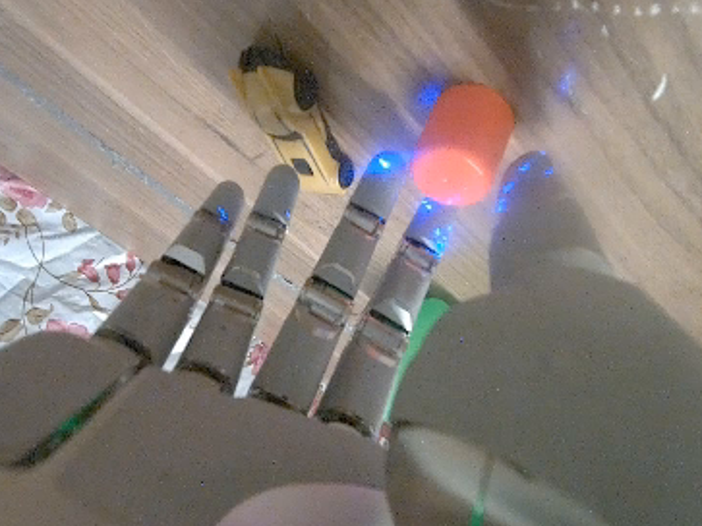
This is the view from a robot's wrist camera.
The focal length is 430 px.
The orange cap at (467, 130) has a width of 2.4 cm.
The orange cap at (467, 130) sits 12.6 cm from the camera.
